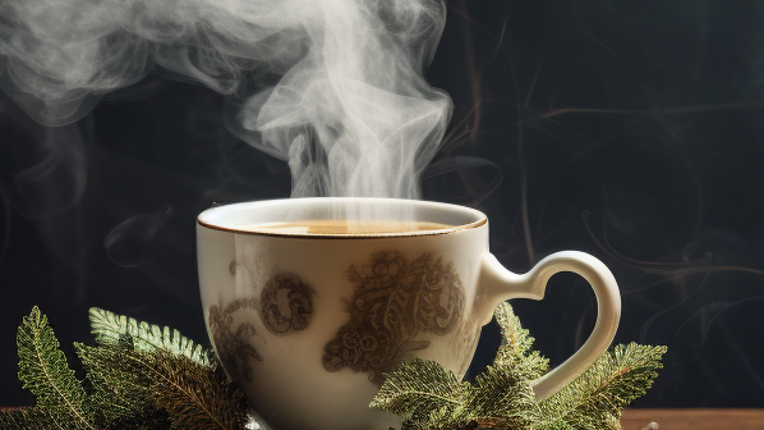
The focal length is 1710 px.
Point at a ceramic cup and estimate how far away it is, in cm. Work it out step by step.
Position in the image: (362, 306)
Endpoints: (210, 314), (618, 291)
Size in pixels = √((618 − 210)² + (314 − 291)²) = 409 px
Physical size ≈ 12.3 cm
Depth = focal length × physical size ÷ size in pixels = 1710 × 12.3 ÷ 409 = 51.4 cm
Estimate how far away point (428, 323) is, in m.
0.514
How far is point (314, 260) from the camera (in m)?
0.502
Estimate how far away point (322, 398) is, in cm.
51.8
